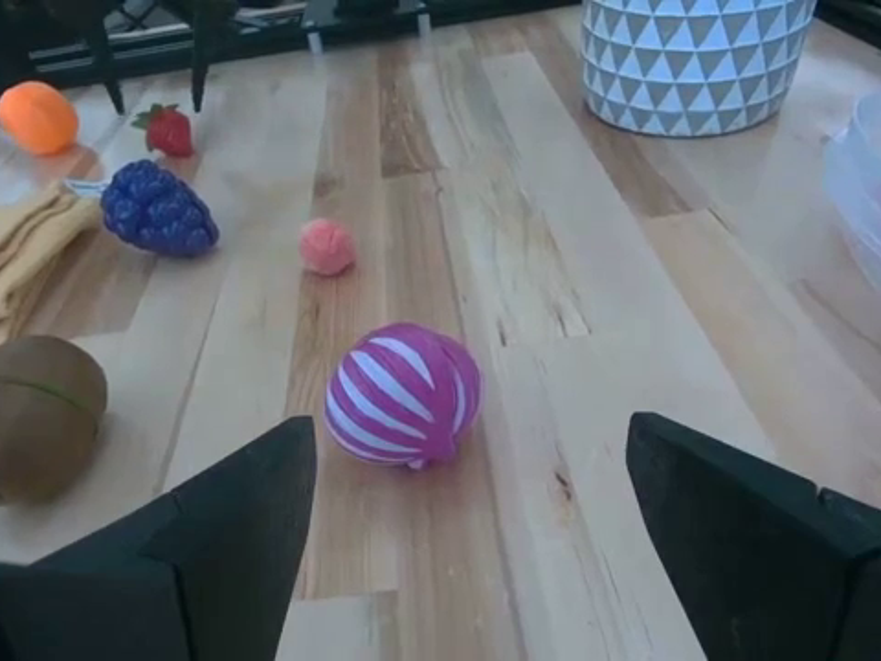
If this photo were rotated 90 degrees clockwise, would the smooth brown kiwi end up nearer the bottom or top?
A: bottom B: top
Answer:
B
Suppose the image were accidentally flipped horizontally. Would the pink striped ball then show up to the left or right of the smooth brown kiwi?
A: right B: left
Answer:
B
